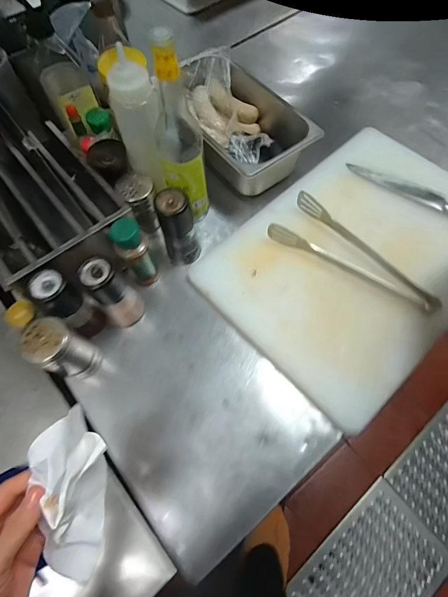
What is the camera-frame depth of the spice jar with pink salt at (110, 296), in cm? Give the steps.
Edges: (83, 261), (137, 322)
Physical size across the view ≈ 11.9 cm
Apparent size = sqrt((137 - 83)^2 + (322 - 261)^2) = 81 px
Focal length ≈ 330 px
Distance from the camera = focal length * physical size / apparent size = 330 * 11.9 / 81 = 48.5 cm
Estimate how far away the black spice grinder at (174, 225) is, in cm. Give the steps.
Edges: (166, 187), (188, 264)
Physical size across the view ≈ 12.6 cm
Apparent size = sqrt((188 - 166)^2 + (264 - 187)^2) = 80 px
Distance from the camera = focal length * physical size / apparent size = 330 * 12.6 / 80 = 52.0 cm
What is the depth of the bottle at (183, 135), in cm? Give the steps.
Edges: (170, 32), (189, 203)
Physical size across the view ≈ 25.2 cm
Apparent size = sqrt((189 - 170)^2 + (203 - 32)^2) = 172 px
Distance from the camera = focal length * physical size / apparent size = 330 * 25.2 / 172 = 48.3 cm
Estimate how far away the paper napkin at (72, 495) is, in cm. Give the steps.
Edges: (74, 406), (82, 585)
Physical size across the view ≈ 15.3 cm
Apparent size = sqrt((82 - 74)^2 + (585 - 406)^2) = 179 px
Distance from the camera = focal length * physical size / apparent size = 330 * 15.3 / 179 = 28.2 cm
